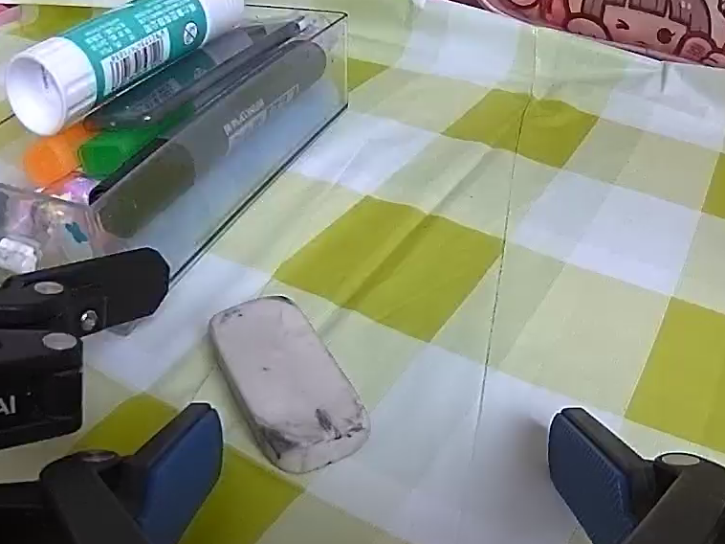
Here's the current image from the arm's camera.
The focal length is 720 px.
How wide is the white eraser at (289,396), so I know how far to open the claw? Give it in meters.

0.028

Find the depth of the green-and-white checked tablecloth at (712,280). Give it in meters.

0.215

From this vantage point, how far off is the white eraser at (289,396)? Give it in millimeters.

170

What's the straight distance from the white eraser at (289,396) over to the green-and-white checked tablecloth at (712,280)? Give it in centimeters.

13.9

